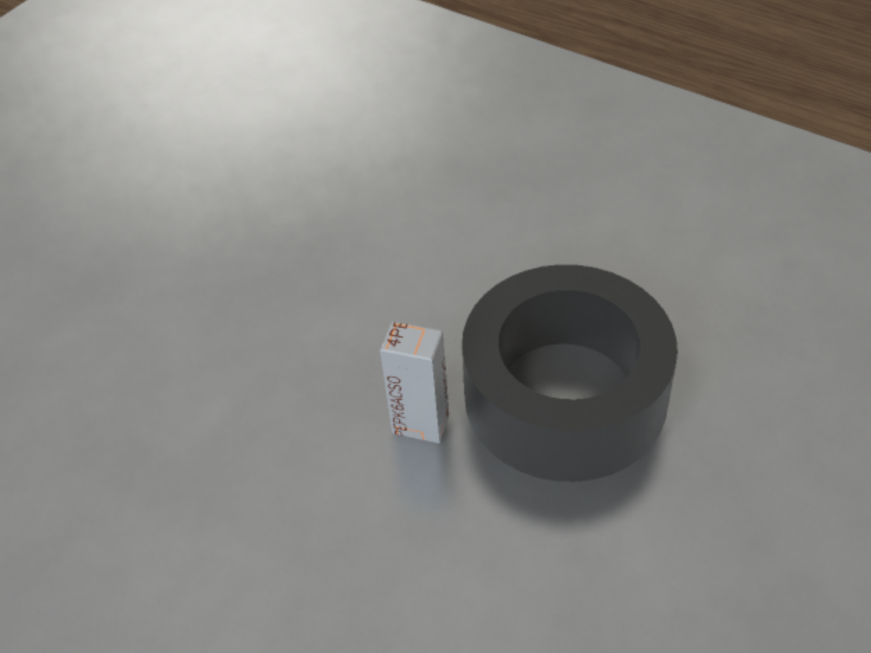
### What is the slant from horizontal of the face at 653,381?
0°

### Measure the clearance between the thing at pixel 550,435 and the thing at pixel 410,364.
10 mm

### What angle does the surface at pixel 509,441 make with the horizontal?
90°

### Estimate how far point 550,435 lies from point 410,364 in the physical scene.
80 mm

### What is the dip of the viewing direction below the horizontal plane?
50°

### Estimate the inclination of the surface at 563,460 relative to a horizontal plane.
90°

